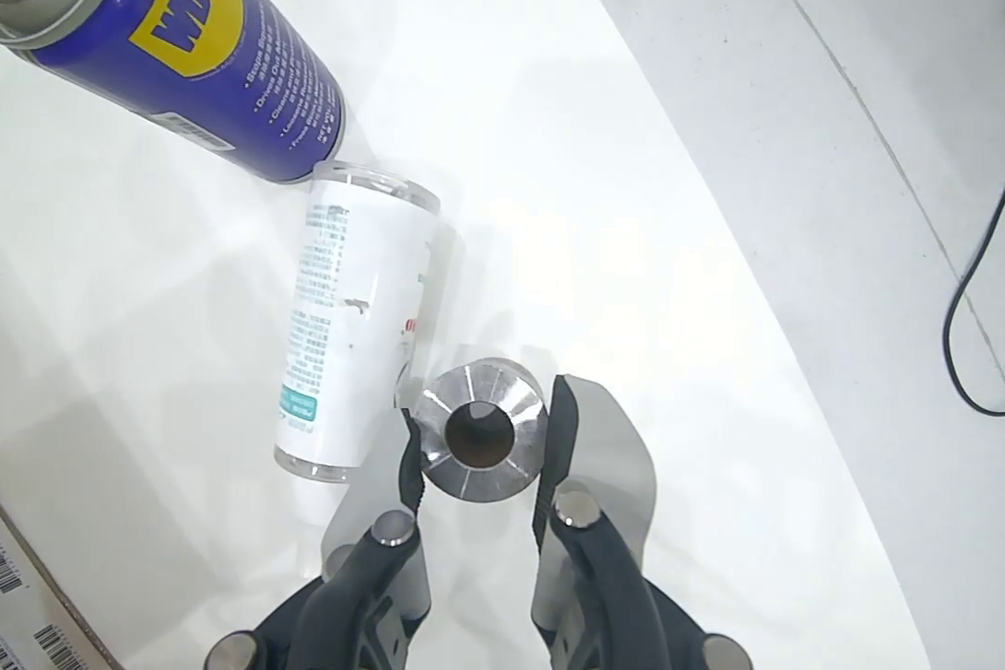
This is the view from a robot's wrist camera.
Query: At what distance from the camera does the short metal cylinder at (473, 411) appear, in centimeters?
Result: 11 centimeters
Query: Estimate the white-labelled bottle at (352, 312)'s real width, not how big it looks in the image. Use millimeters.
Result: 36 millimeters
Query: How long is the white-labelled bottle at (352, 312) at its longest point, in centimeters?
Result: 9 centimeters
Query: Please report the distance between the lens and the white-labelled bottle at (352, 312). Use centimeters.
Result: 12 centimeters
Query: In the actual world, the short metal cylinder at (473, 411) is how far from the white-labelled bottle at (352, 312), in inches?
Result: 2 inches
